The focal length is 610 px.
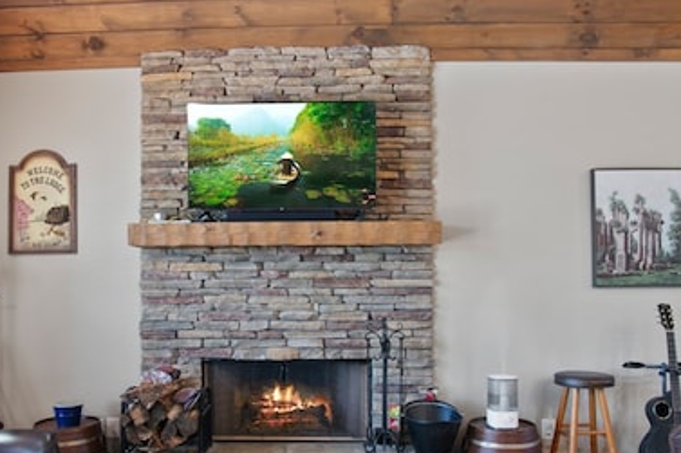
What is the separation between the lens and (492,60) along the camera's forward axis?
3978 mm

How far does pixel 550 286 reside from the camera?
12.8 feet

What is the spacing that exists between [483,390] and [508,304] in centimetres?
56

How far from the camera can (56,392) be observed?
3685mm

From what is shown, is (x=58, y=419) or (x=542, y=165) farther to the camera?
(x=542, y=165)

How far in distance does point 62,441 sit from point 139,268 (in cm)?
113

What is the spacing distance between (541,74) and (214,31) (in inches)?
80.3

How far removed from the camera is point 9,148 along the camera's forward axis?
3.82 m

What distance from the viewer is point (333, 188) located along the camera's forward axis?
3.62 meters

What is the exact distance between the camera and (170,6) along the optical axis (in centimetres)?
369

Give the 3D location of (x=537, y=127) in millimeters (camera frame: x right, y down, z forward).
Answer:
(1213, -604, 3974)

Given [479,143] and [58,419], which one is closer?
[58,419]

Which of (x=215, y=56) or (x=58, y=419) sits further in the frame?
(x=215, y=56)

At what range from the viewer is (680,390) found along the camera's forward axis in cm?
364

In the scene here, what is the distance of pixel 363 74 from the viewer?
3.88 m

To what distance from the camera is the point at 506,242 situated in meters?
3.89

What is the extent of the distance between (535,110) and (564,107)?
7.1 inches

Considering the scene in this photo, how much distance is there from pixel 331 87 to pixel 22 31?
193 cm

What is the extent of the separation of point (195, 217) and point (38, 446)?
5.22 feet

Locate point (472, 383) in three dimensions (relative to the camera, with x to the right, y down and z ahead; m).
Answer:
(0.82, 0.99, 3.80)

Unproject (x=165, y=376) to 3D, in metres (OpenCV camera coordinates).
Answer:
(-1.02, 0.87, 3.40)
